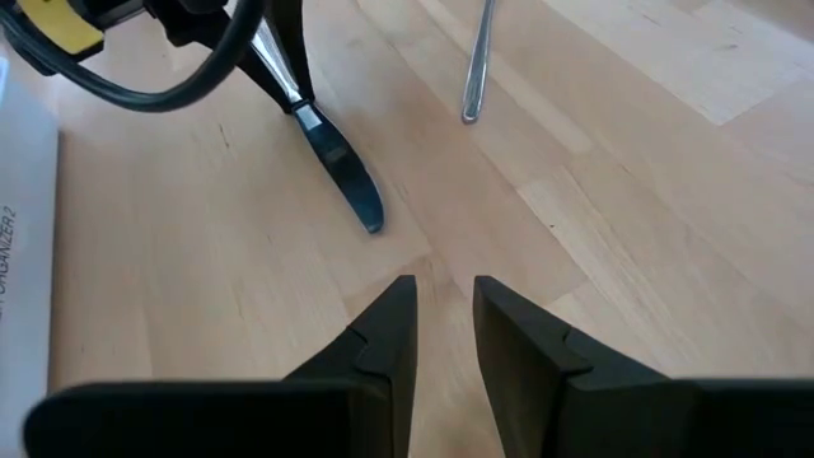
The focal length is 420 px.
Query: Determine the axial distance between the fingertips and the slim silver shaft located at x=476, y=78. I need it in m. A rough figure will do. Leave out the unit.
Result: 0.16
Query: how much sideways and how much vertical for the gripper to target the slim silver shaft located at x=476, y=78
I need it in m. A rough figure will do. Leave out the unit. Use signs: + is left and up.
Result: -0.03, 0.05
